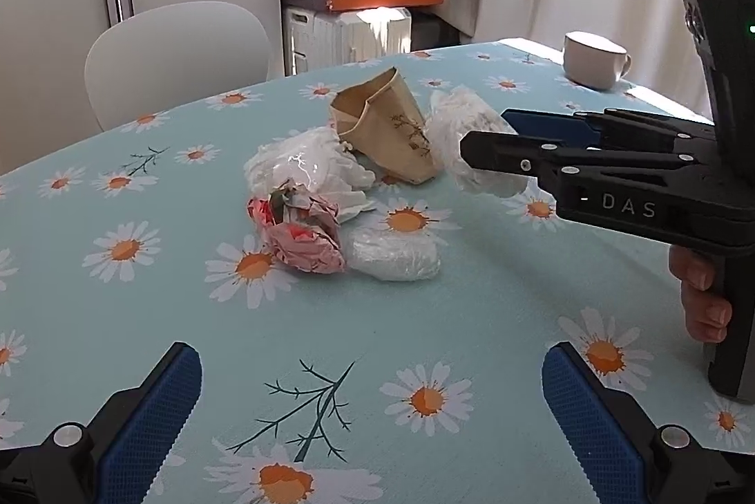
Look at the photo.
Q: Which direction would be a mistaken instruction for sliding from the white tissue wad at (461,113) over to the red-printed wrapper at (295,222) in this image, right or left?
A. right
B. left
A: A
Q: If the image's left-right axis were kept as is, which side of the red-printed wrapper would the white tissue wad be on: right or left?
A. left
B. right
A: B
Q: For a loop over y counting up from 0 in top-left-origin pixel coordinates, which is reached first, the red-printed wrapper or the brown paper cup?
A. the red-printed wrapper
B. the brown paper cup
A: B
